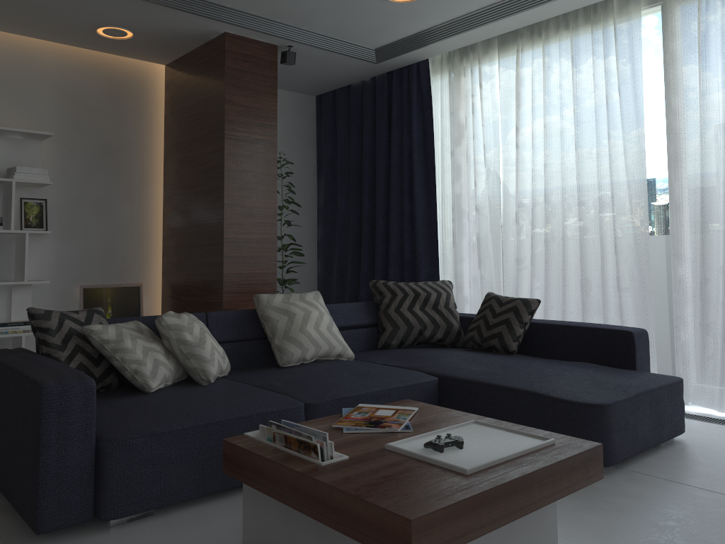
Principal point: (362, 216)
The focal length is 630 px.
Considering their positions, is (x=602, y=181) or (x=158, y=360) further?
(x=602, y=181)

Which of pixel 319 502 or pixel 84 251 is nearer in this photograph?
pixel 319 502

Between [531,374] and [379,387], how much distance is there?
0.76 m

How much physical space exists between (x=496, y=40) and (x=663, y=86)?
135 centimetres

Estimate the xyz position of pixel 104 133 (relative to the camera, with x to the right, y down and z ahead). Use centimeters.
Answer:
(-211, -67, 511)

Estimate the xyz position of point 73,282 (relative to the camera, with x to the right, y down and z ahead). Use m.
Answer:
(-2.26, 0.52, 4.88)

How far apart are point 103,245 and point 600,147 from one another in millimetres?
3847

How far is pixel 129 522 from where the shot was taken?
2121 mm

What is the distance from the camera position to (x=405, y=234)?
17.6 feet

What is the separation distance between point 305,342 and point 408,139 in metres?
2.58

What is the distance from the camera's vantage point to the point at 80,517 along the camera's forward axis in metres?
2.03

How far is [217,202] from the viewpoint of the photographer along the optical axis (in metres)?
4.56

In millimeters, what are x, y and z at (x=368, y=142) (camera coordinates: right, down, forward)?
(56, -677, 5769)

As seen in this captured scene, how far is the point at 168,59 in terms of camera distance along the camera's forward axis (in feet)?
17.0

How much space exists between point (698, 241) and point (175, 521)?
314 cm

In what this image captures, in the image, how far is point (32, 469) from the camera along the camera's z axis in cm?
200

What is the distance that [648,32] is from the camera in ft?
13.3

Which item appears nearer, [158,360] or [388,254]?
[158,360]

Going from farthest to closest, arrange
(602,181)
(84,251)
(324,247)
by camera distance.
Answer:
(324,247) → (84,251) → (602,181)

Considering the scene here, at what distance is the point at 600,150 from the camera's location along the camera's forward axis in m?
4.15

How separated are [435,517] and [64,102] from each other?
182 inches

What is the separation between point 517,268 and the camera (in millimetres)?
4553

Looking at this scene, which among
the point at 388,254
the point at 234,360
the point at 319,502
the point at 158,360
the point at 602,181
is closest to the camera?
the point at 319,502
